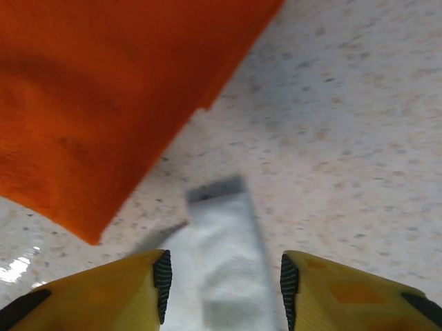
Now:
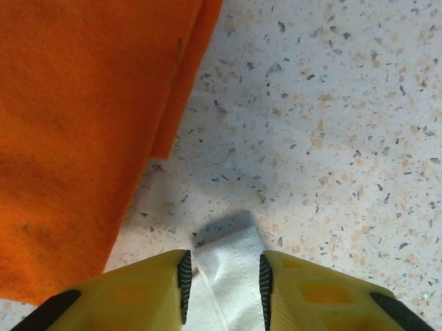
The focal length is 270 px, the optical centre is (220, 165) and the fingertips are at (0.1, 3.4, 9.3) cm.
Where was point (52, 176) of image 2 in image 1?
[106, 98]
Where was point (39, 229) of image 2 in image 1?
[77, 144]
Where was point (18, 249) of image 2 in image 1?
[49, 159]
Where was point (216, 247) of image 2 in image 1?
[209, 205]
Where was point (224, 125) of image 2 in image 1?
[253, 98]
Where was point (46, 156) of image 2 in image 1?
[108, 79]
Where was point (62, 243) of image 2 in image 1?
[97, 162]
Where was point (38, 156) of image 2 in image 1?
[100, 78]
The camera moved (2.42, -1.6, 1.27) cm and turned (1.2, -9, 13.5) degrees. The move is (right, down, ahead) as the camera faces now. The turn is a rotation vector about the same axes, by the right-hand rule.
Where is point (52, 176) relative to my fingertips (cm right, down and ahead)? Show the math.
In image 1: (106, 98)
Lens distortion: small
Corrected for the turn = (106, 98) rotated by (-1.2, 9, -13.5) degrees = (142, 129)
Shift in x = 142 - 52 = 90 px
Pixels from centre = 142 - 220 = -78 px
Depth = (focal length · move right - pixels from centre · move ahead) / shift = (270 · 2.42 - (-78) · 1.27) / 90 = (653.4 - (-99.06)) / 90 = 752.46 / 90 = 8.4 cm
Right of the camera = (x - centre x) · depth / focal length = (52 - 220) · 8.4 / 270 = -5.2 cm
Down from the camera = (y - centre y) · depth / focal length = (176 - 165) · 8.4 / 270 = 0.3 cm
From the fingertips = (right, down, depth) - fingertips = (-5.2, 0.3, 8.4) - (0.1, 3.4, 9.3) = (-5.3, -3.1, -0.9) cm
Is that point where the fingertips would close? no
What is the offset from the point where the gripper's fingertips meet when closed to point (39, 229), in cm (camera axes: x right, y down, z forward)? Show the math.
In image 1: (77, 144)
Lens distortion: small
Corrected for the turn = (77, 144) rotated by (-1.2, 9, -13.5) degrees = (127, 178)
Shift in x = 127 - 39 = 88 px
Pixels from centre = 127 - 220 = -93 px
Depth = (focal length · move right - pixels from centre · move ahead) / shift = (270 · 2.42 - (-93) · 1.27) / 88 = (653.4 - (-118.11)) / 88 = 771.51 / 88 = 8.8 cm
Right of the camera = (x - centre x) · depth / focal length = (39 - 220) · 8.8 / 270 = -5.9 cm
Down from the camera = (y - centre y) · depth / focal length = (229 - 165) · 8.8 / 270 = 2.1 cm
From the fingertips = (right, down, depth) - fingertips = (-5.9, 2.1, 8.8) - (0.1, 3.4, 9.3) = (-6.0, -1.3, -0.5) cm
Is that point where the fingertips would close? no
